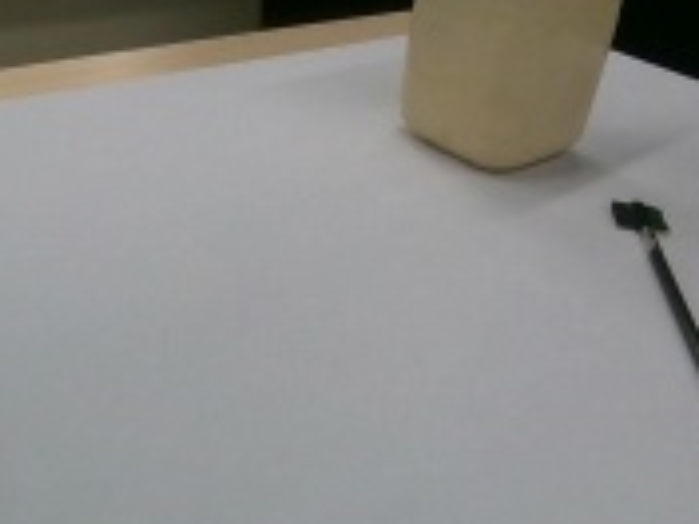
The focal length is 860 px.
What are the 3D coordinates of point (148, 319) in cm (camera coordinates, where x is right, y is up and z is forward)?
(-7.2, -2.1, 30.2)

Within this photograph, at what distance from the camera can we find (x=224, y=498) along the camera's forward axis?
236 mm

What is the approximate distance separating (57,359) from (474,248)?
0.185m

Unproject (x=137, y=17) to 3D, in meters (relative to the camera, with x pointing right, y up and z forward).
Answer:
(-0.428, 0.490, 1.719)

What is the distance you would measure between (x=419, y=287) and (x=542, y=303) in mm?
49

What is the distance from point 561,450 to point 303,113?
275mm

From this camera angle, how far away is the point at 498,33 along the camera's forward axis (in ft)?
1.348

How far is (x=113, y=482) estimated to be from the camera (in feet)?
0.768

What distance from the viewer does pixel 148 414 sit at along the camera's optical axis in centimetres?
25.9

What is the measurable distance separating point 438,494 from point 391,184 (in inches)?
7.96

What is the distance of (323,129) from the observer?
473 millimetres

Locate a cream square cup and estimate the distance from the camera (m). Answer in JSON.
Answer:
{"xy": [510, 41], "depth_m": 0.410}

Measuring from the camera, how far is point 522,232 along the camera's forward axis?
1.307ft

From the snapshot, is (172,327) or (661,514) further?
(172,327)

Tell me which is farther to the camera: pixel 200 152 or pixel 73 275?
pixel 200 152

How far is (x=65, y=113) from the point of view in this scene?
0.448 meters

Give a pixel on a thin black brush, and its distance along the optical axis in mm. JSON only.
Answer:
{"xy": [681, 303], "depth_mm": 353}

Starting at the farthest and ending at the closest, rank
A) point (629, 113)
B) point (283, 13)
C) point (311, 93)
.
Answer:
point (283, 13), point (629, 113), point (311, 93)

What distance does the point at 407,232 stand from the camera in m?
0.384
